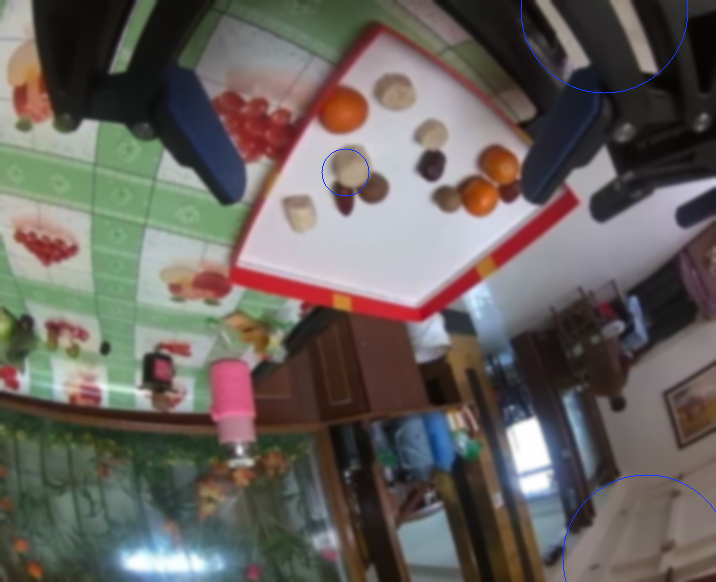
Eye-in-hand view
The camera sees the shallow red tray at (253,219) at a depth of 0.25 m.
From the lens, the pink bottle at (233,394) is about 0.50 m away.
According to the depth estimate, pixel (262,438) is 1.30 m from the camera.
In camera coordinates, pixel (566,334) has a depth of 2.81 m.
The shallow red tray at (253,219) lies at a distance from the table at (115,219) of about 0.14 m.
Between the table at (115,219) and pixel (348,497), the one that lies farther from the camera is pixel (348,497).
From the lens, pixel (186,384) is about 0.59 m away.
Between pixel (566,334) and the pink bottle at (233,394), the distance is 3.28 m.
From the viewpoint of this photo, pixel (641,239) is 2.01 m away.
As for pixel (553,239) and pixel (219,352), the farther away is pixel (553,239).
